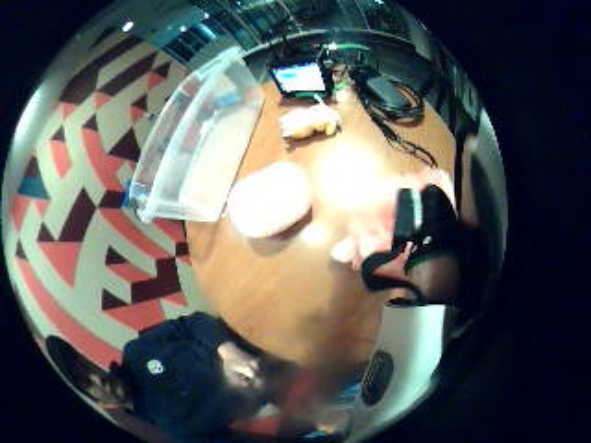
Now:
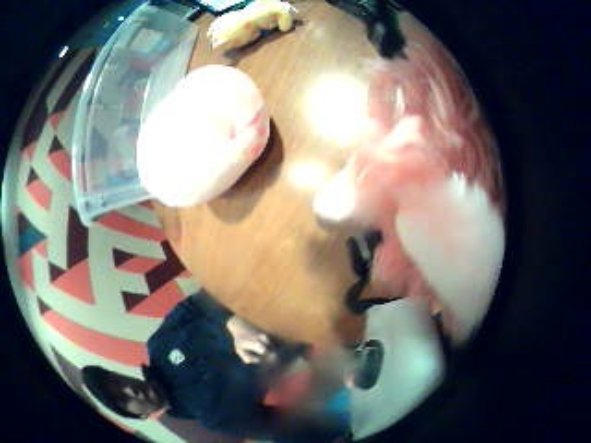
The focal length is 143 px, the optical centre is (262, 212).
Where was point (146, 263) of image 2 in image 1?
[136, 273]
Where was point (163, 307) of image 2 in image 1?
[140, 320]
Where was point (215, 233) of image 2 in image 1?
[247, 262]
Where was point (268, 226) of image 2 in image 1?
[294, 263]
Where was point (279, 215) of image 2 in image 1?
[303, 257]
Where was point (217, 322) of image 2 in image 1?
[206, 345]
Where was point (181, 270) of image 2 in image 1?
[171, 292]
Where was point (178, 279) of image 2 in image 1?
[162, 300]
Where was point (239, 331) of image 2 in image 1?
[230, 356]
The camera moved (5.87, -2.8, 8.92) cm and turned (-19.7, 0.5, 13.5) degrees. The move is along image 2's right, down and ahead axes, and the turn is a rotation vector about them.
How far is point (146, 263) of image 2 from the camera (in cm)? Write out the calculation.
In image 1: (136, 273)
Lens distortion: too large to triangulate
Depth by eye: about 122.1 cm
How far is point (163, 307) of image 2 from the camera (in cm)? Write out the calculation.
In image 1: (140, 320)
Lens distortion: too large to triangulate
Depth by eye: about 94.6 cm
